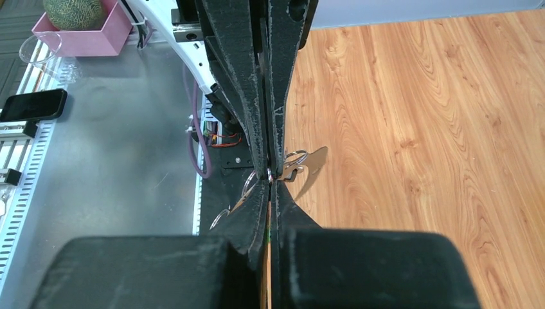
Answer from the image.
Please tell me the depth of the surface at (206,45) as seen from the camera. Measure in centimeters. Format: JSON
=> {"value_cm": 15.2}
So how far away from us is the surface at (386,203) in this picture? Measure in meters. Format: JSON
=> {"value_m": 0.492}
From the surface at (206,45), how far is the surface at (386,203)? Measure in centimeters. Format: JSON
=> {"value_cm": 44.5}
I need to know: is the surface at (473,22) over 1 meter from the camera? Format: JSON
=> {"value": false}
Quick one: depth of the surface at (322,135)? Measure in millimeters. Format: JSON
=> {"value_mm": 557}
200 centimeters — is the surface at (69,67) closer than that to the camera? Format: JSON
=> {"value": true}
